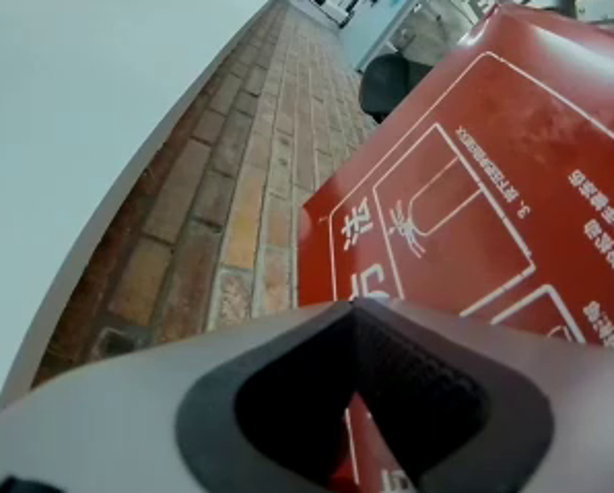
Q: How far back from the lens is the point at (275, 13)?
a) 75.0 cm b) 50.1 cm c) 112.1 cm d) 167.6 cm
A: d
Q: Tell me the distance between the point at (190, 56) and the point at (392, 141).
a) 48.3 cm b) 105.7 cm
A: a
Q: How do the point at (190, 56) and the point at (532, 85) compare, which is closer to the camera?
a) the point at (532, 85) b) the point at (190, 56)
A: a
